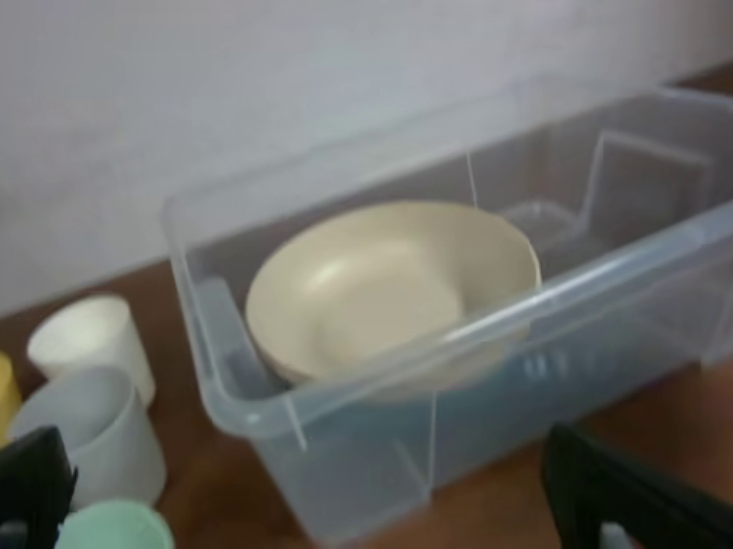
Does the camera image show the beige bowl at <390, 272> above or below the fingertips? Above.
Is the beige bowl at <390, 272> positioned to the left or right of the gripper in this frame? Right.
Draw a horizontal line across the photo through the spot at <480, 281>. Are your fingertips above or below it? Below.
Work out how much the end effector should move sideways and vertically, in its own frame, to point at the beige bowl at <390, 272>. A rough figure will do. Right by 67 mm, then down by 115 mm.
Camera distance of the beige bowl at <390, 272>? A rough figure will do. 432 mm.
